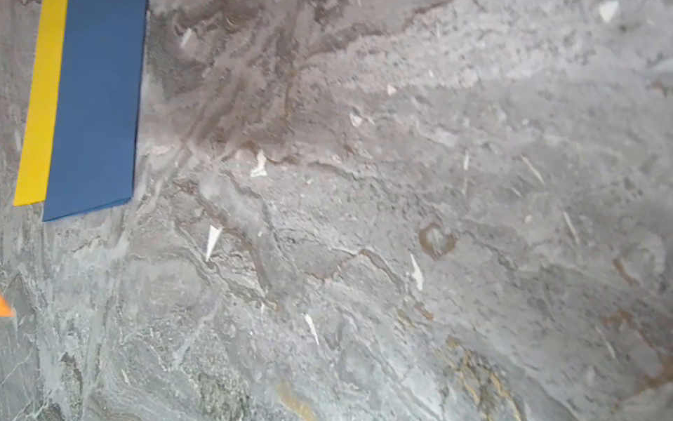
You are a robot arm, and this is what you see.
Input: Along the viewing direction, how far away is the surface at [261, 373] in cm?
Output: Roughly 22.1 centimetres from the viewpoint.
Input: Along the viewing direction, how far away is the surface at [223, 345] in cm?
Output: Roughly 24.1 centimetres from the viewpoint.
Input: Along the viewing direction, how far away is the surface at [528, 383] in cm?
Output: Roughly 14.9 centimetres from the viewpoint.
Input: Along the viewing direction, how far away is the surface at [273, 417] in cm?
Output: Roughly 21.2 centimetres from the viewpoint.
